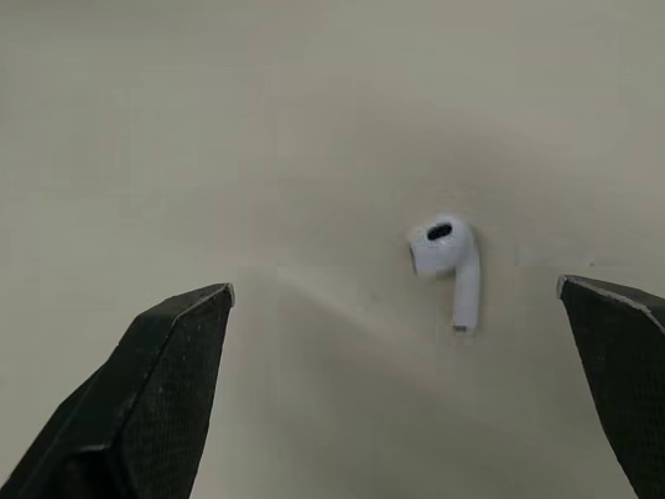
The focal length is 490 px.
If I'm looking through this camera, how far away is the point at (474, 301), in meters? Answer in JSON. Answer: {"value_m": 0.126}
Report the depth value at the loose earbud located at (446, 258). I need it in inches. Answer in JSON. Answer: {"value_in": 5.1}
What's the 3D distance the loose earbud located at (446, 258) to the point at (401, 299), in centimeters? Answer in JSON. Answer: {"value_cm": 1.6}
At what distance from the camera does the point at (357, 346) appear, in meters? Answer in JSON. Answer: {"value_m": 0.129}
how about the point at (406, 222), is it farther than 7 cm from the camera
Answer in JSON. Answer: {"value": true}
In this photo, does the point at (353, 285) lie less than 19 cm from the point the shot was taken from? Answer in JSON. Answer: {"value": true}
